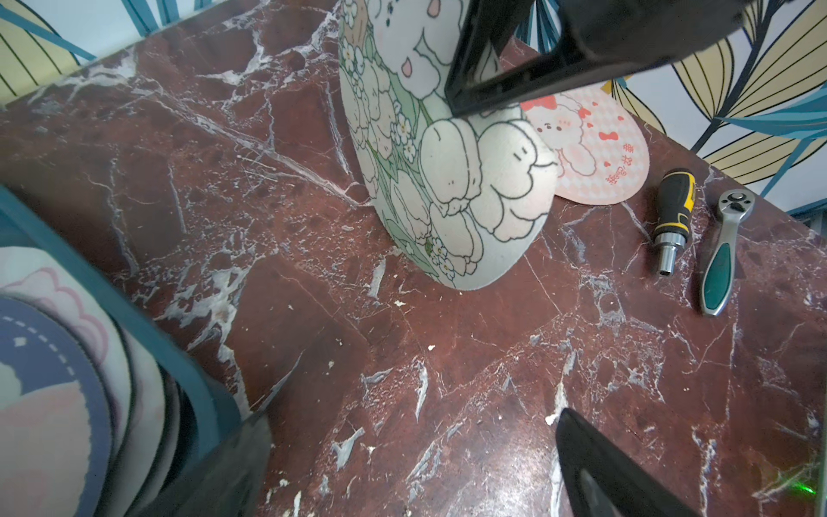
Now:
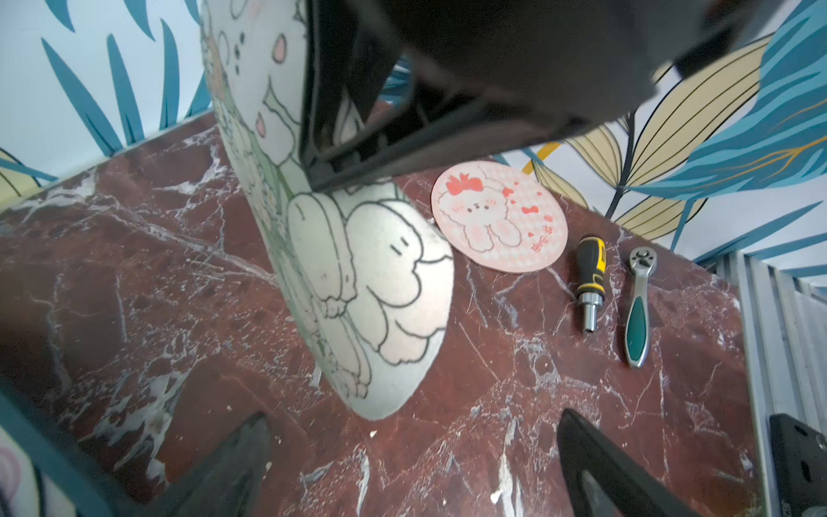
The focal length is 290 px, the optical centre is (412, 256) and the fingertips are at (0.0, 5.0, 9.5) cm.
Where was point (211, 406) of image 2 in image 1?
[273, 304]
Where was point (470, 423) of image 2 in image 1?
[528, 349]
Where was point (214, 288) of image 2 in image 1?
[267, 189]
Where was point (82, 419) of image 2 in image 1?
[153, 301]
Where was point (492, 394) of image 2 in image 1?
[553, 326]
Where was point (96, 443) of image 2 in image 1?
[169, 323]
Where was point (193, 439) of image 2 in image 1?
[258, 331]
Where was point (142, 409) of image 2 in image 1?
[208, 298]
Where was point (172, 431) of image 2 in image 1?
[238, 322]
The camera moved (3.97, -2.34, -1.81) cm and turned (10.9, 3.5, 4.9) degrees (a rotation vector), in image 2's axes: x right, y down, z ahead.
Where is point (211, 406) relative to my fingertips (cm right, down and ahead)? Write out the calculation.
Match in image 1: (273, 304)
Lens distortion: small
Corrected for the turn = (273, 304) rotated by (-10.9, -3.5, -4.9) degrees = (249, 380)
Parallax in x = 249 - 211 = 38 px
Pixels from centre = 249 - 412 = -163 px
Depth = (focal length × move right - pixels from centre × move ahead) / parallax = (290 × 3.97 - (-163) × (-1.81)) / 38 = (1151.3 - 295.03) / 38 = 856.27 / 38 = 22.5 cm
Right of the camera ≈ -15.7 cm
Down from the camera ≈ 10.9 cm
From the fingertips = (right, down, depth) - fingertips = (-15.7, 10.9, 22.5) - (0.0, 5.0, 9.5) = (-15.7, 5.9, 13.0) cm
Between the fingers? no
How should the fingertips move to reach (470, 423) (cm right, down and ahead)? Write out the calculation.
Match in image 1: (528, 349)
Lens distortion: small
Corrected for the turn = (528, 349) rotated by (-10.9, -3.5, -4.9) degrees = (527, 401)
Parallax in x = 527 - 470 = 57 px
Pixels from centre = 527 - 412 = 115 px
Depth = (focal length × move right - pixels from centre × move ahead) / parallax = (290 × 3.97 - 115 × (-1.81)) / 57 = (1151.3 - (-208.15)) / 57 = 1359.45 / 57 = 23.9 cm
Right of the camera ≈ 4.7 cm
Down from the camera ≈ 12.9 cm
From the fingertips = (right, down, depth) - fingertips = (4.7, 12.9, 23.9) - (0.0, 5.0, 9.5) = (4.7, 7.9, 14.4) cm
Between the fingers? no
